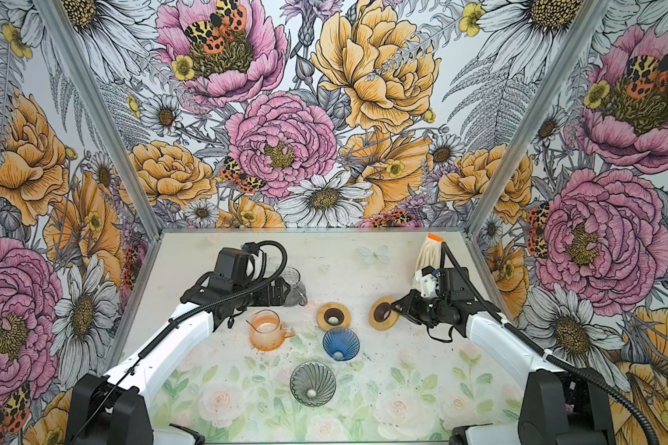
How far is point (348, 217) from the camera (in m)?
1.244
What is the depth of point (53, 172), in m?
0.762
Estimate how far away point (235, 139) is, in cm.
100.0
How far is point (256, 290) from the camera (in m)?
0.594
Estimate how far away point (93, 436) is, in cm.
42.9
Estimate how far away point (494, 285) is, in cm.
114.3
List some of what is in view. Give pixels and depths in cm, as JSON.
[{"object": "blue glass dripper", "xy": [337, 341], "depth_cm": 90.9}]
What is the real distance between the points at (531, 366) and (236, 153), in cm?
91.4
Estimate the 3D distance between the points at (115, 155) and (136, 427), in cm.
85.5
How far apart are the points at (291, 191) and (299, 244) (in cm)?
19.1
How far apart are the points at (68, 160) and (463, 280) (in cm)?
93.8
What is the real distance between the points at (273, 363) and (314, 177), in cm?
60.5
